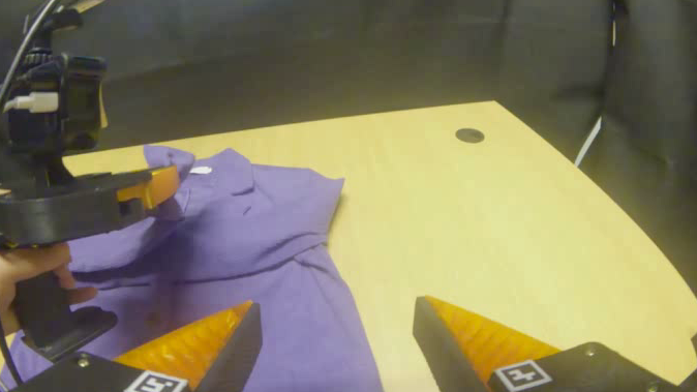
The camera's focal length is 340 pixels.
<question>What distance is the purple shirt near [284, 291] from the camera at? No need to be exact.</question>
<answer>~32 centimeters</answer>
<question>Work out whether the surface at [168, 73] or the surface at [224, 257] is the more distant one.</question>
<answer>the surface at [168, 73]</answer>
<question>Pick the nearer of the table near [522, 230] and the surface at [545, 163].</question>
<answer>the table near [522, 230]</answer>
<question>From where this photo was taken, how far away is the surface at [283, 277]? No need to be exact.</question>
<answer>~33 centimeters</answer>
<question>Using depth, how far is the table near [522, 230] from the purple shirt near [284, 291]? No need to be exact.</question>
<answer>~28 centimeters</answer>
